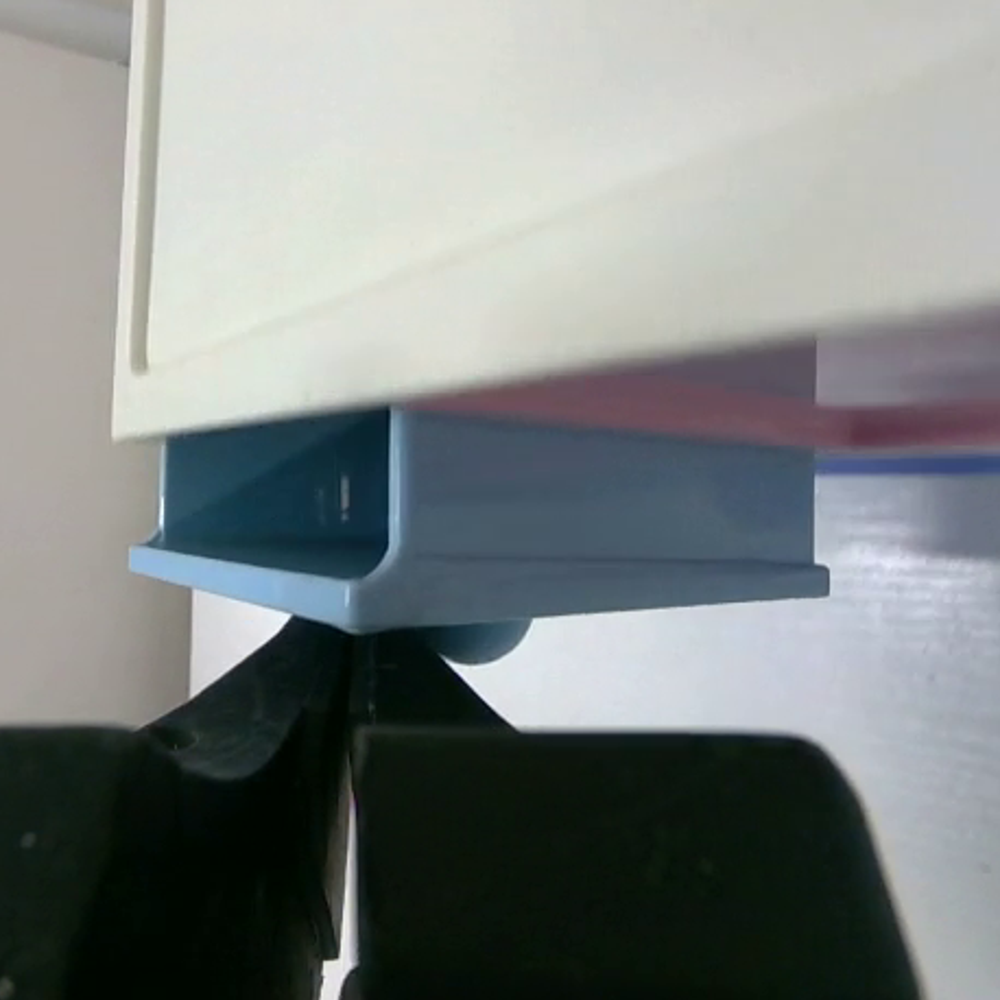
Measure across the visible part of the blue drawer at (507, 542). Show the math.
Physical size ≈ 11.0 cm
Edges: (160, 510), (825, 572)
Apparent size = √((825 - 160)² + (572 - 510)²) = 668 px
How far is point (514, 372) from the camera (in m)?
0.067
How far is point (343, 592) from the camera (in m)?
0.095
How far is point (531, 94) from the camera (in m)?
0.072
